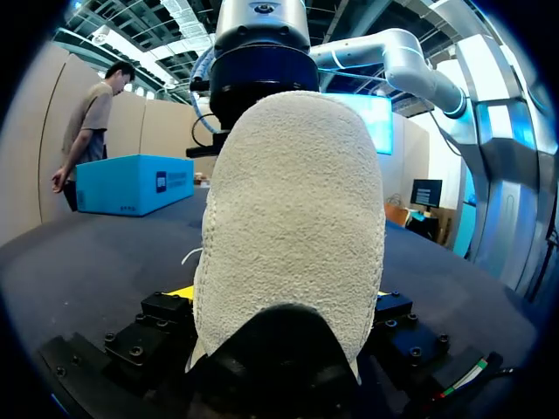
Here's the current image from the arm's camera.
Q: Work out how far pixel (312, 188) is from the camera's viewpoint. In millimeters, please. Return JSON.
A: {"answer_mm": 55}
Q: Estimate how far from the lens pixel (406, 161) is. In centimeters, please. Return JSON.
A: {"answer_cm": 204.6}
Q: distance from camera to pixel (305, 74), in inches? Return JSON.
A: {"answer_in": 3.5}
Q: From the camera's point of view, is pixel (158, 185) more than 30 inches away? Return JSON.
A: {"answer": false}
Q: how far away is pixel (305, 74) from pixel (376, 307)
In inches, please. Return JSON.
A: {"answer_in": 5.2}
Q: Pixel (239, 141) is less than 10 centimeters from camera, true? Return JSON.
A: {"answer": true}
